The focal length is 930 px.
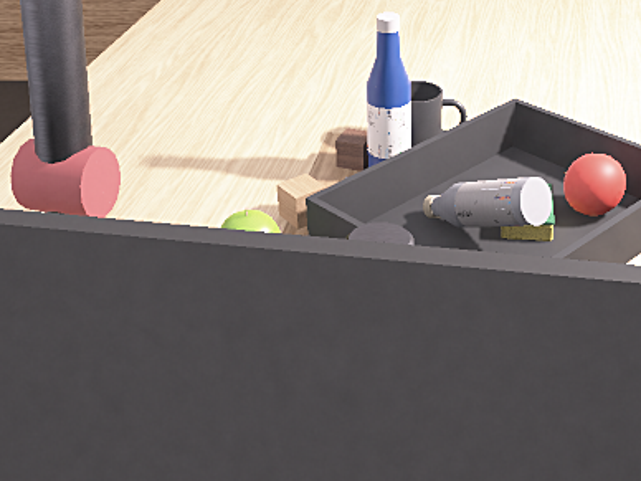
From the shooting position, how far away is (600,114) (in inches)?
57.79

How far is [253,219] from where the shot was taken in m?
1.113

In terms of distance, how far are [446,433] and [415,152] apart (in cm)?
60.8

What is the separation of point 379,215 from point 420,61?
21.32 inches

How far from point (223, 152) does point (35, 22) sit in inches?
17.64

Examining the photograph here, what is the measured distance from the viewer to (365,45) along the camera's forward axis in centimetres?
175.8

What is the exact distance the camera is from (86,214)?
3.517 ft

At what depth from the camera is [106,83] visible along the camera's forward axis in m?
1.660

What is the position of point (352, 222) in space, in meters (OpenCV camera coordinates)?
(0.038, -0.021, 1.087)

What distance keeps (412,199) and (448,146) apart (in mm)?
89

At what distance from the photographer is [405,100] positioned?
125.0 centimetres

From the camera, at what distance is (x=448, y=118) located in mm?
1483

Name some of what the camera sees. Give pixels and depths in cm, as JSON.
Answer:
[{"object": "bottle", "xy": [389, 95], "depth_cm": 123.6}, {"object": "block", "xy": [352, 149], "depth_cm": 133.1}]

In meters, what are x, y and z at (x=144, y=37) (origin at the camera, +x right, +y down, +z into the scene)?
(-0.342, -0.396, 1.843)

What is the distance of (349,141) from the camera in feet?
4.367
